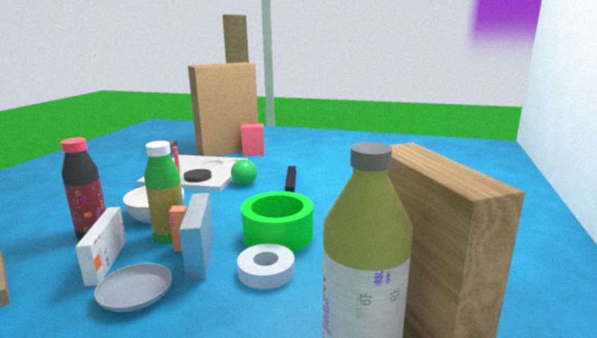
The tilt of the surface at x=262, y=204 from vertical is 0 deg.
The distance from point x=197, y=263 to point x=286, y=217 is 0.13 m.
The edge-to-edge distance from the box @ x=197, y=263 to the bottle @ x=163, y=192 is 0.02 m.
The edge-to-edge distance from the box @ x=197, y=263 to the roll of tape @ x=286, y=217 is 0.04 m.
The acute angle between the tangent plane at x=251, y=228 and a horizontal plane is 90 deg.
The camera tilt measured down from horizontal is 20 deg.
